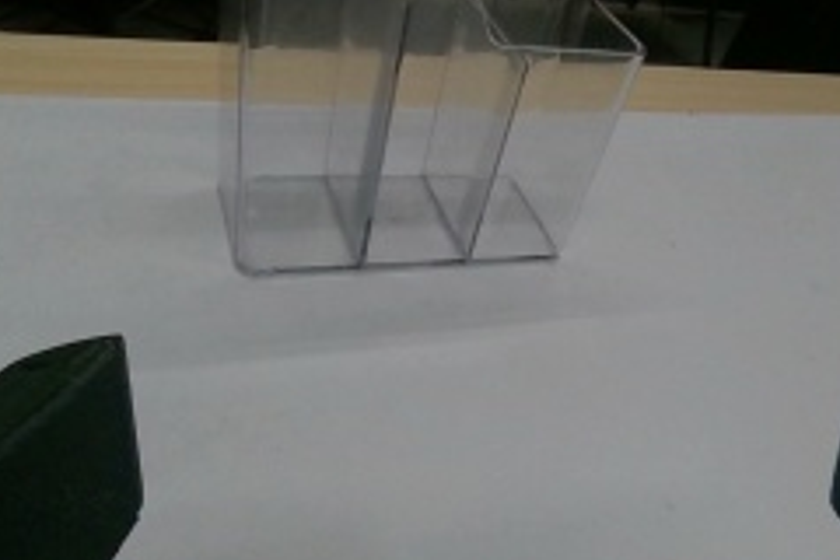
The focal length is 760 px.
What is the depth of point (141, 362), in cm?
22.6
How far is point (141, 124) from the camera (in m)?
0.310
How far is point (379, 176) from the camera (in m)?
0.243
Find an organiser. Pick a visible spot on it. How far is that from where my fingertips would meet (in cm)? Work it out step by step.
Where the fingertips would meet: pixel (505, 374), depth ≈ 11.2 cm
Organiser: pixel (428, 71), depth ≈ 22.0 cm
Ahead = object depth − fingertip depth = 22.0 − 11.2 = 10.8 cm
Right of the fingertips ≈ -1.2 cm
Down from the fingertips ≈ -8.6 cm
Distance = √(ahead² + right² + down²) = √(10.8² + (-1.2)² + (-8.6)²) = 13.9 cm
